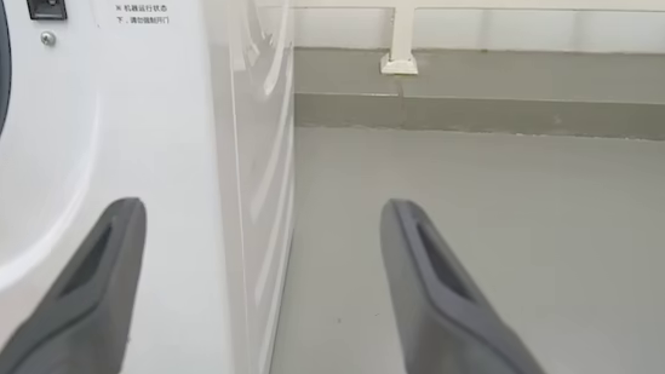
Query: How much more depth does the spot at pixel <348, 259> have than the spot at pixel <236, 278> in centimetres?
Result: Roughly 42.4 cm farther from the camera.
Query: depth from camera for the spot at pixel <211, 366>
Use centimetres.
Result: Maybe 42.9 cm.
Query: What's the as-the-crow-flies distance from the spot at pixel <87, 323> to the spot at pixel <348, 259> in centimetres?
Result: It comes to 77.5 cm.
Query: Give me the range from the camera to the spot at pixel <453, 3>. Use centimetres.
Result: Roughly 118.3 cm.
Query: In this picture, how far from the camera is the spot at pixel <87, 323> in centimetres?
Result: I'd estimate 7.6 cm.
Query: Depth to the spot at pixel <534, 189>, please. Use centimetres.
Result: Close to 101.5 cm.
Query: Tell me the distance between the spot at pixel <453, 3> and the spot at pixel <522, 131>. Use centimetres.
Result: 27.9 cm or so.
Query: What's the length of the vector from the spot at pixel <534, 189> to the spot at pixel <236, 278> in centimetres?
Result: Straight line: 71.3 cm.
